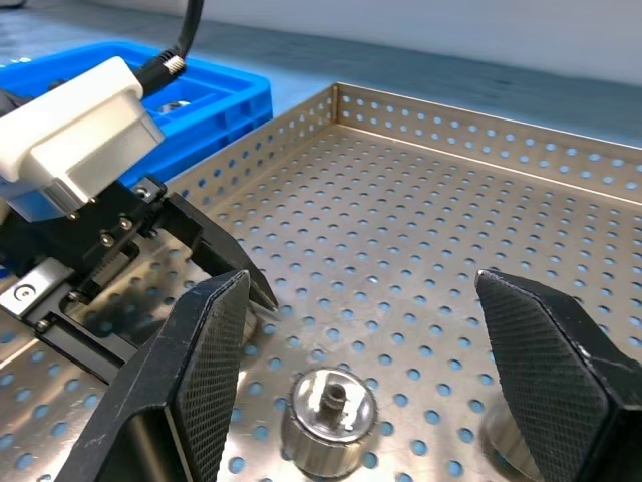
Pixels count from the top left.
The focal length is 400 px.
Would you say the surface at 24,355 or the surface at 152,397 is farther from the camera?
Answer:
the surface at 24,355
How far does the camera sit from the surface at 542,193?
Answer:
292 mm
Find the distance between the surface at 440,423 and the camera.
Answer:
169 mm
